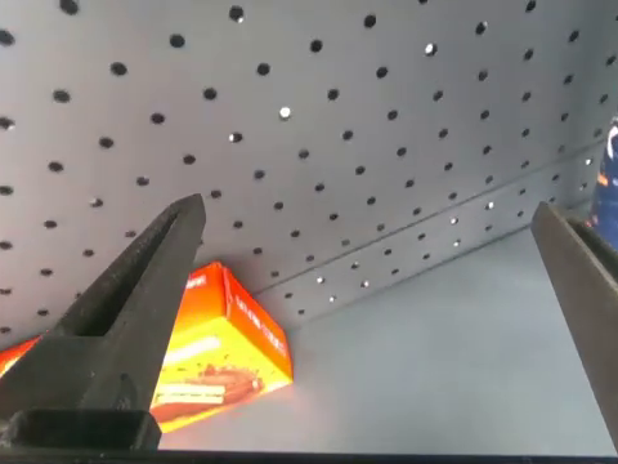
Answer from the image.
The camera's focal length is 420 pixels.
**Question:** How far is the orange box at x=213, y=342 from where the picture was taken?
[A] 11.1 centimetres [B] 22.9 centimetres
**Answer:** B

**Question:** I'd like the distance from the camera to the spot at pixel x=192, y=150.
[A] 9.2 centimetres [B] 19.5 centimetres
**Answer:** B

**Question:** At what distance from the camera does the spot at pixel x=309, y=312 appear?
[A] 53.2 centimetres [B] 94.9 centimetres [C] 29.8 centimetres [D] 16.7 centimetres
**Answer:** C

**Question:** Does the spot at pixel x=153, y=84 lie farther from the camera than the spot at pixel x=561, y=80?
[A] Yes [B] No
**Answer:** B

